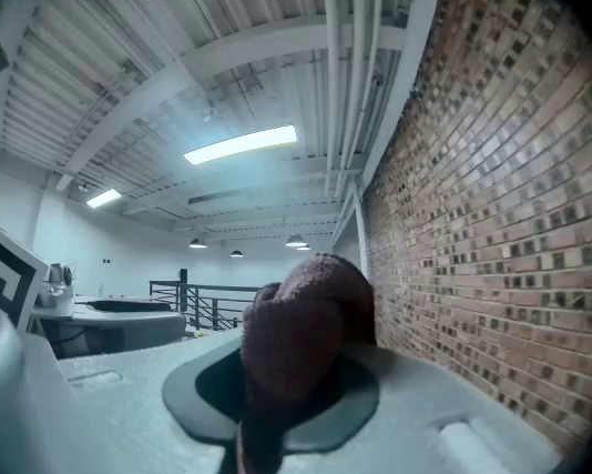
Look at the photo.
Operator: At what distance from the camera does point (340, 142) appear?
(A) 2.18 meters
(B) 3.52 meters
Robot: (A) 2.18 meters
Operator: depth check: point (335, 149) vs point (370, 114), which is farther
(A) point (335, 149)
(B) point (370, 114)
Robot: (A) point (335, 149)
Operator: how far away is point (197, 252) from the camera in this shot
(A) 2.75 meters
(B) 5.15 meters
Robot: (B) 5.15 meters
Operator: When you look at this photo, can you tell me which of the two, point (275, 187) or point (148, 139), is positioned farther away from the camera that took it?
(A) point (275, 187)
(B) point (148, 139)
Robot: (A) point (275, 187)
Operator: Can you tell how far point (295, 161) is from the camera?
(A) 2.56 meters
(B) 1.38 meters
Robot: (A) 2.56 meters
Operator: Report the point-to-point distance between point (295, 161) and point (335, 149).
(A) 0.99 meters
(B) 0.65 meters
Robot: (B) 0.65 meters
